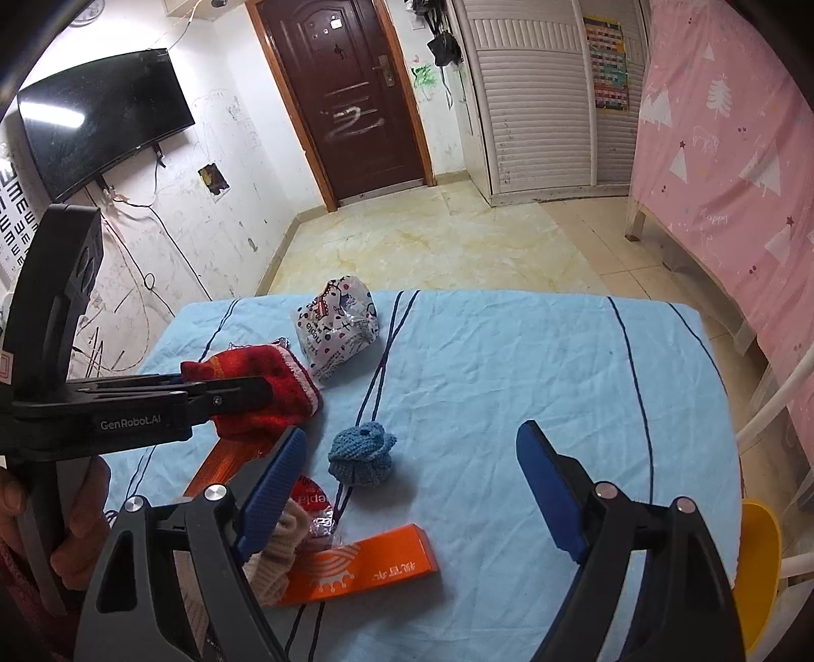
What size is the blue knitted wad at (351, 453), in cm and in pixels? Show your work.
Real span ≈ 3.0 cm
Edges: (328, 454), (389, 453)
Span in the image = sqrt((389 - 328)^2 + (454 - 453)^2) = 61 px
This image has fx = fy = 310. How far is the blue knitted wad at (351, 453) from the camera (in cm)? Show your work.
Distance from the camera = focal length * real span / span in the image = 310 * 3.0 / 61 = 15.2 cm
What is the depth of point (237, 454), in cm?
15.9
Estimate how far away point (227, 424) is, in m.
0.146
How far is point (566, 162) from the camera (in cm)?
154.3
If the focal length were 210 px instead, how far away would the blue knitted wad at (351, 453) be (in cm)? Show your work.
Distance from the camera = focal length * real span / span in the image = 210 * 3.0 / 61 = 10.3 cm
